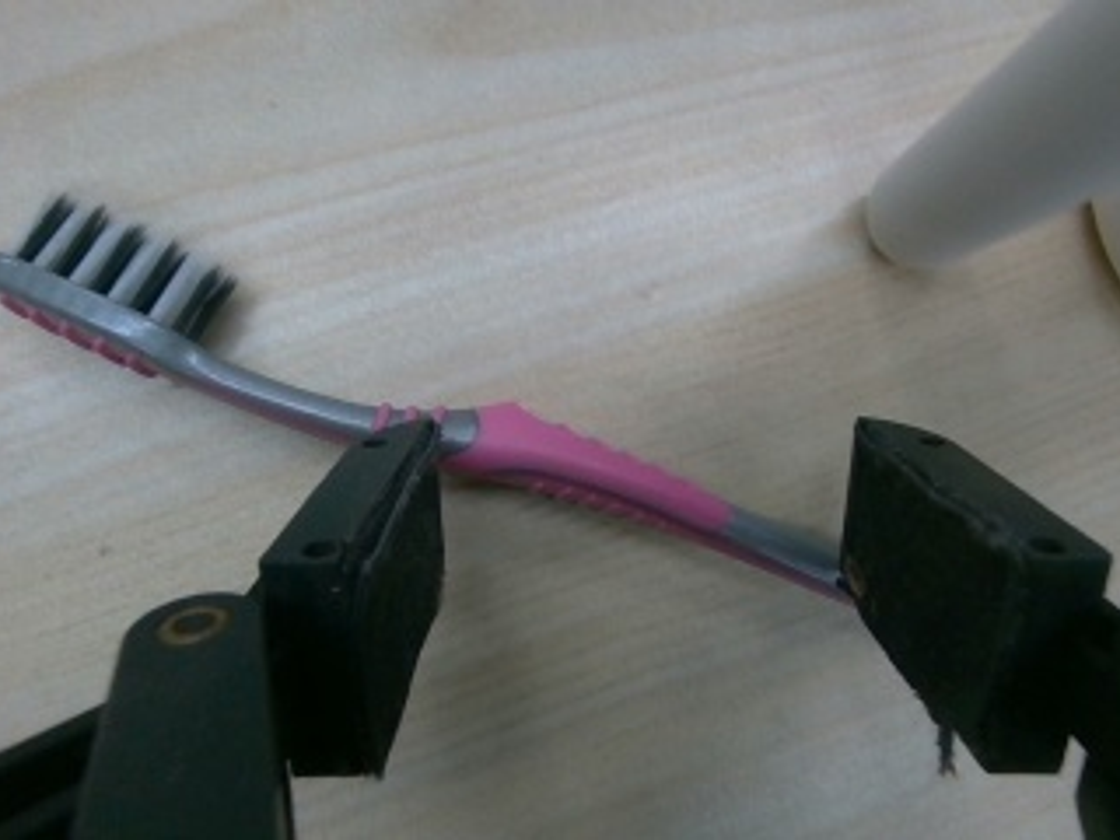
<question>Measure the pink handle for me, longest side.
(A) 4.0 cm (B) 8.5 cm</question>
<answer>(A) 4.0 cm</answer>
